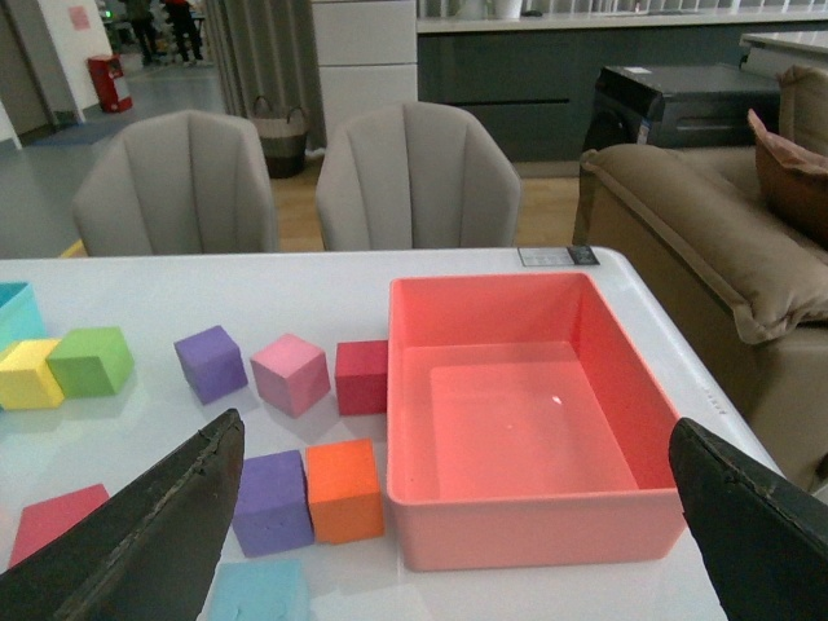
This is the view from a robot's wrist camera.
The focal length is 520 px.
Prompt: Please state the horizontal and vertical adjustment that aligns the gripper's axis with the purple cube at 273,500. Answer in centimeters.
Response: Move the gripper 12.4 cm to the left and 27.1 cm down.

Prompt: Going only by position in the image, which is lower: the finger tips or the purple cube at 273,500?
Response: In the image, the purple cube at 273,500 appears lower than the finger tips.

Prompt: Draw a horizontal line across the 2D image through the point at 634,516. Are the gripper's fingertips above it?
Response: Yes.

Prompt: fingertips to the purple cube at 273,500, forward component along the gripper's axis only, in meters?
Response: Roughly 0.212 m.

